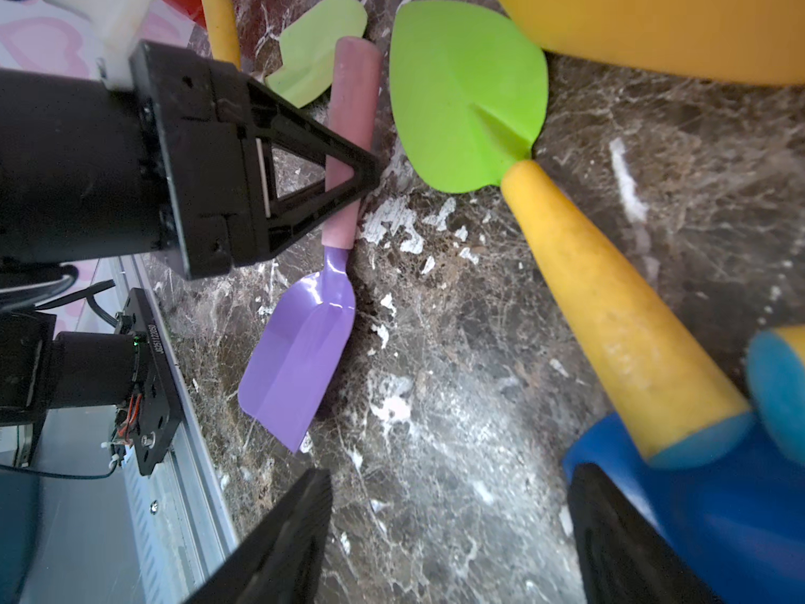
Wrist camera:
From the wrist camera view, is the blue blade at (x=766, y=517) on the gripper's left side?
Answer:
No.
How far should the end effector advance along its axis to be level with the purple shovel at (x=302, y=351)? Roughly is fine. Tell me briefly.
Answer:
Roughly 10 centimetres.
fingertips to the bright green shovel at (x=467, y=90), full move in tool frame pls
Roughly is fine. Answer in a sentence.
Answer:
1 centimetre to the right, 9 centimetres up and 11 centimetres forward to get there.
Must the end effector translate rightward to align with the purple shovel at (x=302, y=351)?
Answer:
No.
